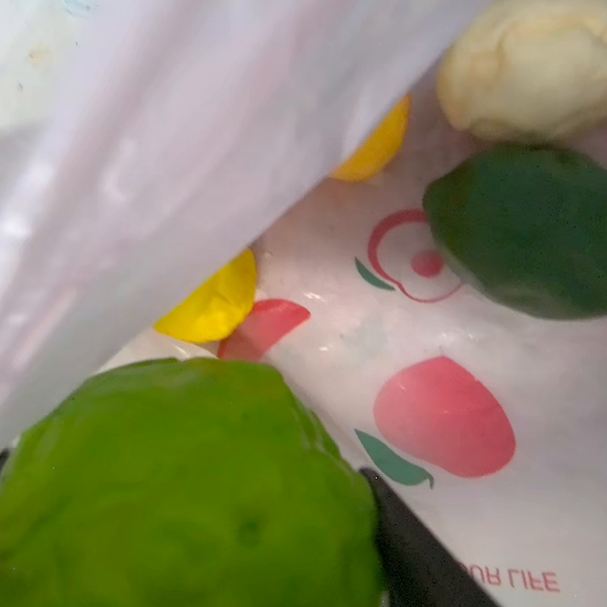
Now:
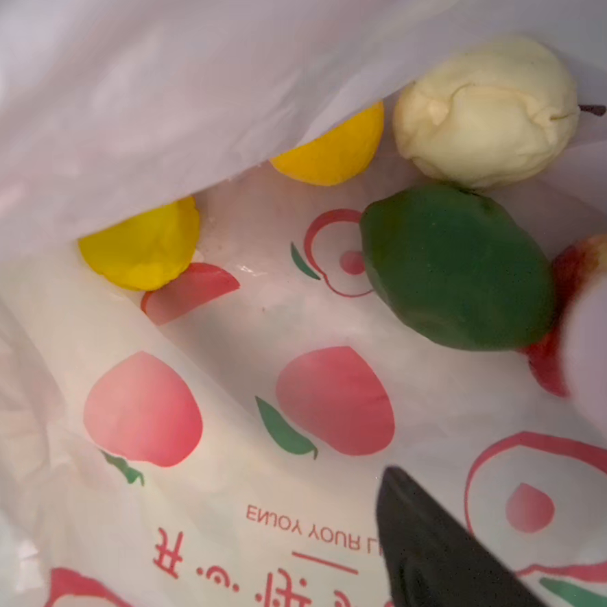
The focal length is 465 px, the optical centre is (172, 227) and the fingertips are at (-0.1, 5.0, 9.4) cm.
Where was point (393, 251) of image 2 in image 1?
[465, 228]
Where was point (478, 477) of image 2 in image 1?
out of view
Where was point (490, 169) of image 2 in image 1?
[568, 106]
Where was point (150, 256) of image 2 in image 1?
[210, 305]
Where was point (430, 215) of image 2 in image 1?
[499, 184]
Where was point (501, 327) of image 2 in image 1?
out of view
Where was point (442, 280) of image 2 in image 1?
[528, 248]
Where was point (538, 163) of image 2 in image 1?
out of view
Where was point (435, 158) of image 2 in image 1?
[501, 113]
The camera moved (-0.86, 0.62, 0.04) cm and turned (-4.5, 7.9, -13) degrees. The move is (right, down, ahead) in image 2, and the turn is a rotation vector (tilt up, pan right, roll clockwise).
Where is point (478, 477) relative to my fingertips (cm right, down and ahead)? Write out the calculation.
Match in image 1: out of view, so can't triangulate
Depth ~ 23.1 cm
Right of the camera ~ 15.2 cm
Down from the camera ~ 11.6 cm
Offset = (right, down, depth) - fingertips = (15.2, 11.6, 23.1) - (-0.1, 5.0, 9.4) = (15.3, 6.6, 13.7) cm
Would closing now pinch that exact spot? no
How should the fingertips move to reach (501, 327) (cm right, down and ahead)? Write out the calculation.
Match in image 1: out of view, so can't triangulate
Depth ~ 19.7 cm
Right of the camera ~ 13.9 cm
Down from the camera ~ 3.9 cm
Offset = (right, down, depth) - fingertips = (13.9, 3.9, 19.7) - (-0.1, 5.0, 9.4) = (14.0, -1.1, 10.3) cm
Would closing now pinch that exact spot? no
